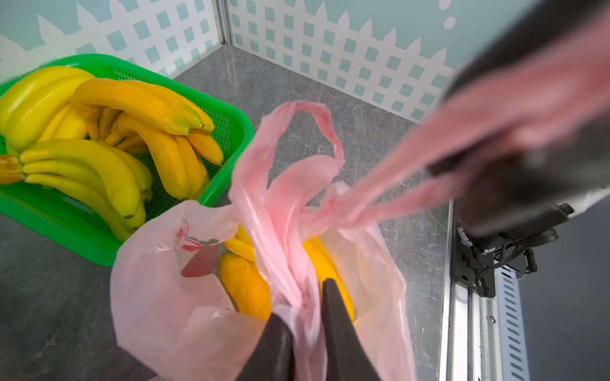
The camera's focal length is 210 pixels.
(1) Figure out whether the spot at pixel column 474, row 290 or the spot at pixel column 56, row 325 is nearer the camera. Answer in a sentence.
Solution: Comparing the spot at pixel column 56, row 325 with the spot at pixel column 474, row 290, the nearer to the camera is the spot at pixel column 56, row 325.
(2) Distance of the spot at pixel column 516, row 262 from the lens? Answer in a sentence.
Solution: The spot at pixel column 516, row 262 is at a depth of 38.7 cm.
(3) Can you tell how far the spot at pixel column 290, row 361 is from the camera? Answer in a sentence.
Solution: The camera sees the spot at pixel column 290, row 361 at a depth of 6.9 cm.
